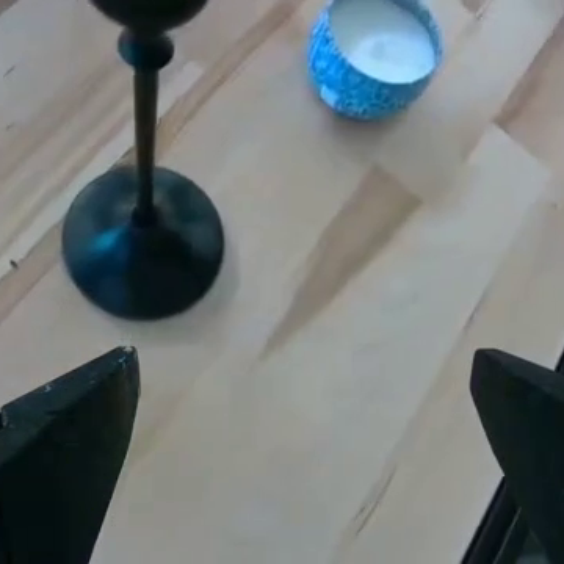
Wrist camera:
Question: TCP to the patterned tealight candle, side/vertical/depth components? A rough figure will do. Spell it out.
Answer: Two inches right, then three inches up, then seven inches forward.

Question: What is the distance between the camera and the candle stick holder at pixel (x=144, y=242)? A rough figure will do. Spell it out.
Answer: Eight inches.

Question: How far must I translate sideways so my jaws align with the candle stick holder at pixel (x=144, y=242)? A rough figure will do. Spell it out.
Answer: Two inches left.

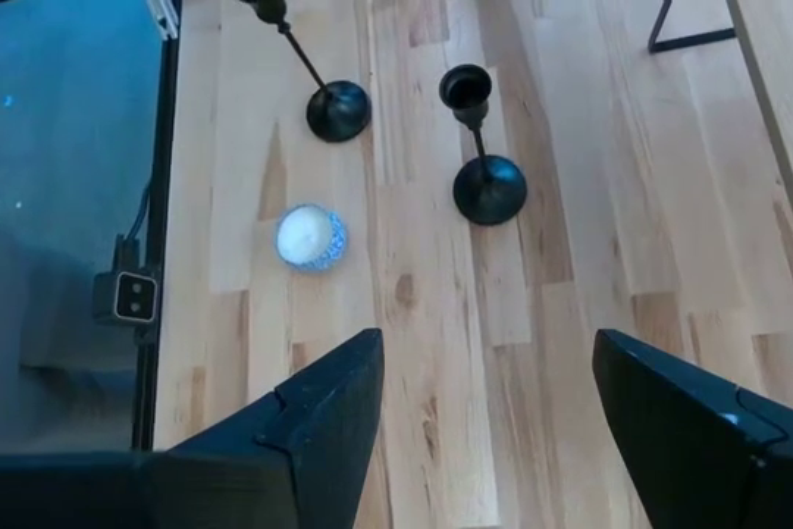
Question: What is the distance between the camera and the black candlestick holder at pixel (x=491, y=188)? A rough figure will do. Spell it out.
Answer: Seventeen inches.

Question: How far must I translate sideways so my jaws align with the blue-patterned tealight? A rough figure will do. Spell it out.
Answer: Six inches left.

